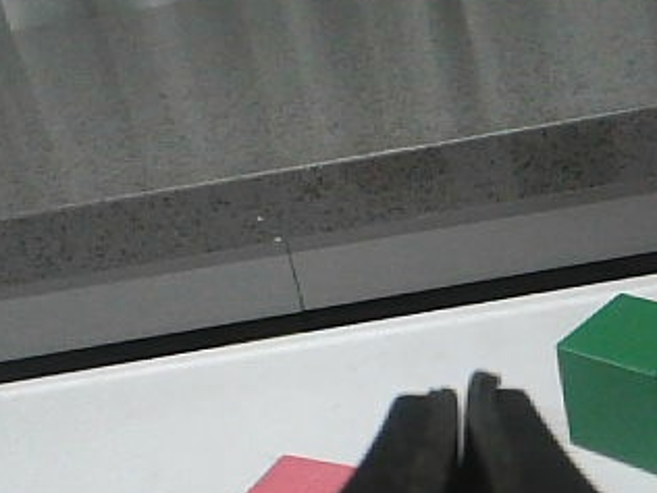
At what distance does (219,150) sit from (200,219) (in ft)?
0.169

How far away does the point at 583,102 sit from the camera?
0.522 meters

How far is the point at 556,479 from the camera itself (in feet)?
0.290

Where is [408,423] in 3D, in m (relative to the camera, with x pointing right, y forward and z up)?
(0.008, 0.103, -0.018)

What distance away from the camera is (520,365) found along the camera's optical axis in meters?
0.485

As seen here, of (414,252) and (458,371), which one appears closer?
(458,371)

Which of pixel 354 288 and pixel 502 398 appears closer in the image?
pixel 502 398

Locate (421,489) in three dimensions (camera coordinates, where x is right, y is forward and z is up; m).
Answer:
(0.008, 0.089, -0.021)

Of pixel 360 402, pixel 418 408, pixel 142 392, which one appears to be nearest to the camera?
pixel 418 408

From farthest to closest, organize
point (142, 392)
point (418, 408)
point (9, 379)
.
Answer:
point (9, 379) → point (142, 392) → point (418, 408)

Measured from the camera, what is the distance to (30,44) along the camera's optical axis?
101.3 centimetres

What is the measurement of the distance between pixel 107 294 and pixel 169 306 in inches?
1.28

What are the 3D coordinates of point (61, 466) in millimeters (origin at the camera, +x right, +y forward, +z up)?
(-122, 499, -102)

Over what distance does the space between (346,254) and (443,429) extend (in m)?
0.450

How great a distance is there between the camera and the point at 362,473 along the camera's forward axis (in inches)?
3.67

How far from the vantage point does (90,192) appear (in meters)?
0.552

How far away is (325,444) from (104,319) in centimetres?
16.9

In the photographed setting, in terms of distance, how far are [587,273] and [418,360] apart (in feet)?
0.363

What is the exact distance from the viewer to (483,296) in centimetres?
55.4

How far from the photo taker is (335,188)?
1.724 ft

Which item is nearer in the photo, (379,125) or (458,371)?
(458,371)

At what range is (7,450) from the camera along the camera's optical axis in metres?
0.522
